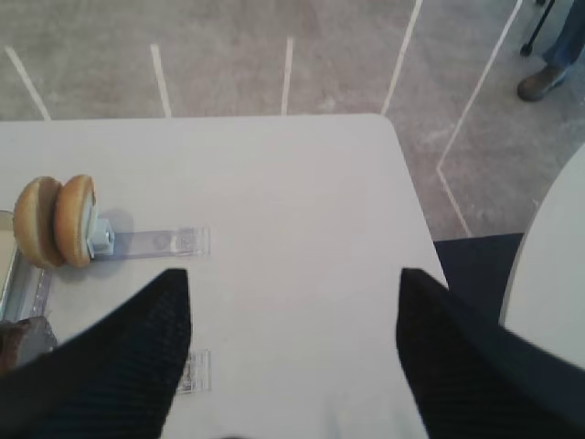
Need depth of the surface at (536,260) from the camera. (Unit: m) Roughly is fine.
=> 0.6 m
checking depth order, the surface at (9,91) or the surface at (339,146) nearer the camera?
[A] the surface at (9,91)
[B] the surface at (339,146)
=> B
Distance of the surface at (348,273) relative to the surface at (339,146)?
[A] 0.2 m
[B] 0.1 m
[C] 0.3 m
=> A
Would you say the surface at (348,273) or the surface at (61,83) is farther from the camera?
[A] the surface at (348,273)
[B] the surface at (61,83)
=> B
Let me know the depth of the surface at (144,67).
[A] 2.7 m
[B] 1.7 m
[C] 1.1 m
=> B
Estimate depth: the surface at (243,67).
[A] 0.8 m
[B] 1.7 m
=> B
